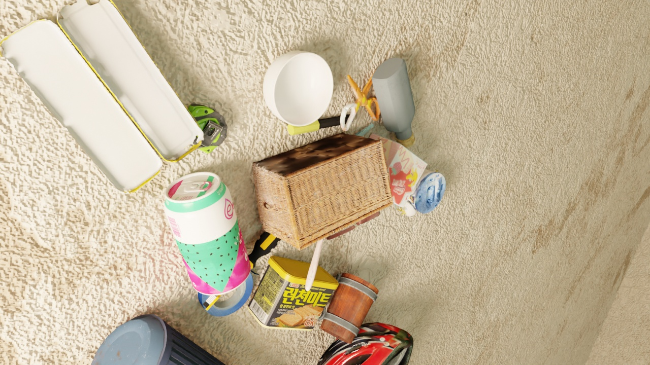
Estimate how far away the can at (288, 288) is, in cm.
81.3
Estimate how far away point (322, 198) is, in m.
0.666
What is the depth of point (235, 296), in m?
0.744
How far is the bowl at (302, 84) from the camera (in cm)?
67.4
